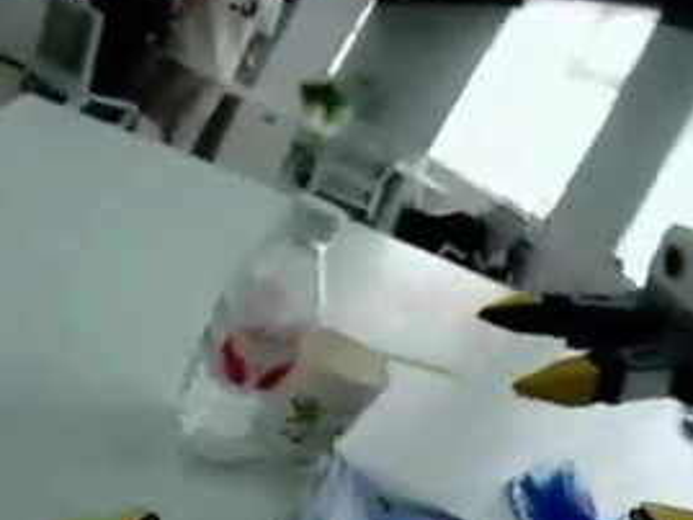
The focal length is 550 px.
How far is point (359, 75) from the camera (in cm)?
624.9
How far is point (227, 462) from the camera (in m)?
0.337
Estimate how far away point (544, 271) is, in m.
1.644
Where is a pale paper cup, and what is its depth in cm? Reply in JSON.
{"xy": [341, 374], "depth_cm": 35.3}
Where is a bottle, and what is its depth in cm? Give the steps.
Pixel: (271, 302)
Opposite edges: (214, 307), (300, 347)
Apparent size = sqrt((300 - 214)^2 + (347 - 307)^2) = 95 px
True size: about 5.6 cm
Distance = focal length * true size / apparent size = 550 * 5.6 / 95 = 32.4 cm
